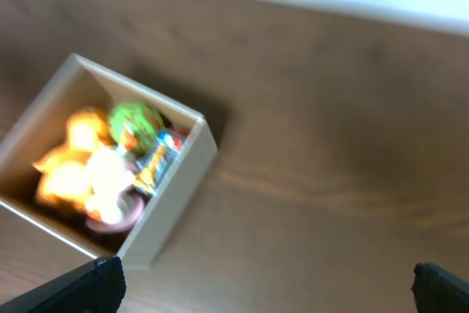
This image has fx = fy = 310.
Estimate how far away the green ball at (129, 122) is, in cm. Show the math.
Real size ≈ 6.9 cm
Opposite edges: (110, 111), (156, 137)
Size in pixels = √((156 − 110)² + (137 − 111)²) = 53 px
Distance from the camera = focal length × real size / size in pixels = 310 × 6.9 / 53 = 40.4 cm
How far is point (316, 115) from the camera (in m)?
0.478
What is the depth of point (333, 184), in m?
0.444
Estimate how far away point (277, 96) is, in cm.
48.8
